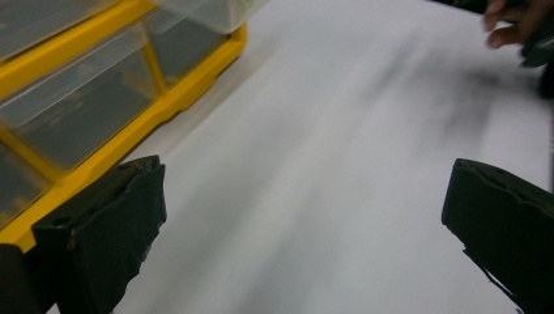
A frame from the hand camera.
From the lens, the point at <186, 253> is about 0.225 metres away.
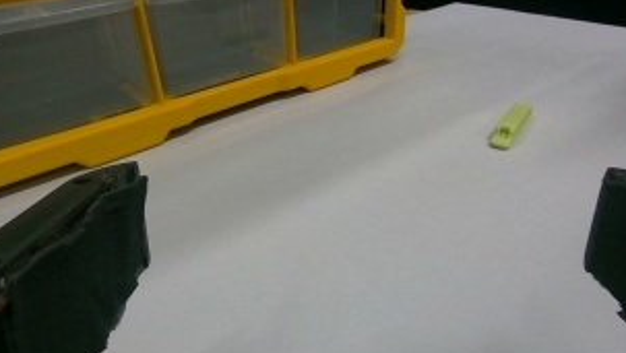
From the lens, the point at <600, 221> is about 0.083 metres away.
